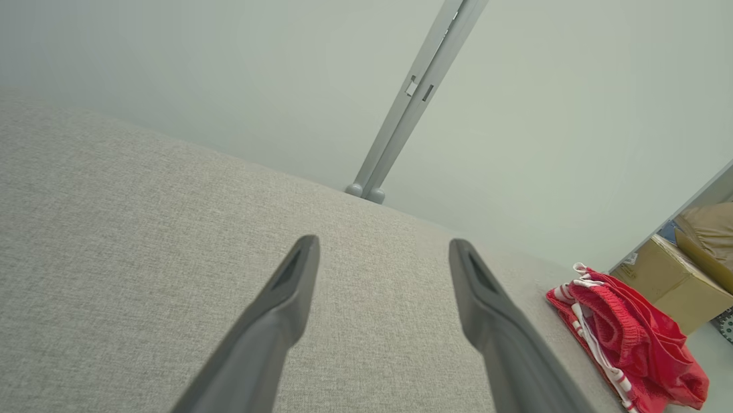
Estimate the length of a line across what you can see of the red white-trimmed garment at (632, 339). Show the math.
Actual span: about 9.0 cm
Edge pixels: (596, 366), (666, 316)
Span in pixels = sqrt((666 - 596)^2 + (366 - 316)^2) = 86 px
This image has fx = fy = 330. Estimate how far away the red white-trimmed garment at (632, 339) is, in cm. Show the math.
Depth = focal length * actual span / span in pixels = 330 * 9.0 / 86 = 34.5 cm
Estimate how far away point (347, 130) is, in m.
0.623
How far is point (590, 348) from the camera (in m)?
0.364
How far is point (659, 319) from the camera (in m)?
0.336
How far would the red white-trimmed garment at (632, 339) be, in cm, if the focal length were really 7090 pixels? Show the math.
Depth = focal length * actual span / span in pixels = 7090 * 9.0 / 86 = 742.0 cm
